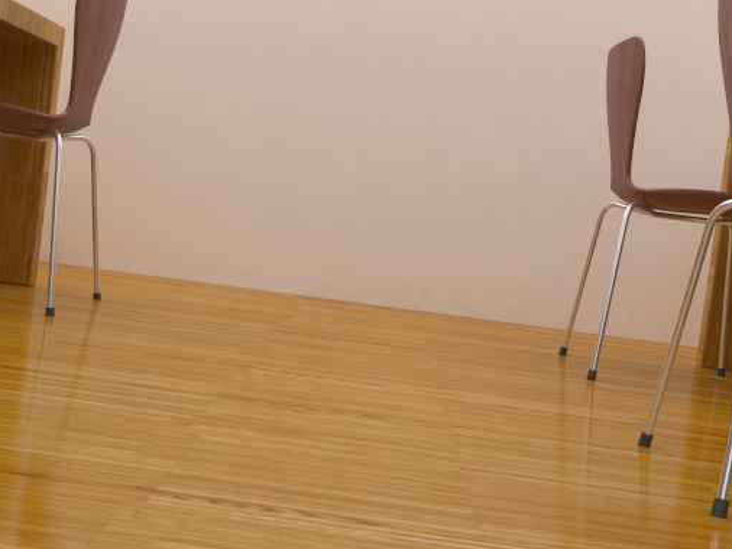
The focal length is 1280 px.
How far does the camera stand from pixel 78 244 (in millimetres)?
3695

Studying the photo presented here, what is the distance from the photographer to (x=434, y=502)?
133cm

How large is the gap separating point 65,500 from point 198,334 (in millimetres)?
1330

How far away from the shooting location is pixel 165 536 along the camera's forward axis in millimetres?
1069

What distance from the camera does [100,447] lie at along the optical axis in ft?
4.50

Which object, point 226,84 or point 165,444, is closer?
point 165,444

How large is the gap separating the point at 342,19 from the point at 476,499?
2.48 m

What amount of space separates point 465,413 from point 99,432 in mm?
666

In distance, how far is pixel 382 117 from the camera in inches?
144

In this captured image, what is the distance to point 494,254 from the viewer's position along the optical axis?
145 inches

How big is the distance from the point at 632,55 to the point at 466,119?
3.61 feet

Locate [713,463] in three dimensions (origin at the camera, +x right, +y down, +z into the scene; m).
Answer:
(0.48, 0.26, 1.80)

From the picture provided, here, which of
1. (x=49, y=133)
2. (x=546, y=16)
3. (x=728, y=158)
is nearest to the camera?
(x=49, y=133)

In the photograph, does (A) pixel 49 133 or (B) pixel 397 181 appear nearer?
(A) pixel 49 133

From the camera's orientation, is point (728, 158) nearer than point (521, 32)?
Yes

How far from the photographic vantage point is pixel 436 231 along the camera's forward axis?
3679mm

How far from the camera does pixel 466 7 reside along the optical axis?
364 cm

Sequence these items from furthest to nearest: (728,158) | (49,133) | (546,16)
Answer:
(546,16)
(728,158)
(49,133)

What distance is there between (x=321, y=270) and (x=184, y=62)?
72 centimetres

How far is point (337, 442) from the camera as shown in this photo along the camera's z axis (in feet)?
5.17

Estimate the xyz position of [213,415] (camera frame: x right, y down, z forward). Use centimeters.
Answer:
(-20, 18, 165)

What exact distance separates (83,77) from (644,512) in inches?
61.9

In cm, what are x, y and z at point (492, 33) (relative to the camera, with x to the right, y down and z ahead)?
(36, -68, 364)
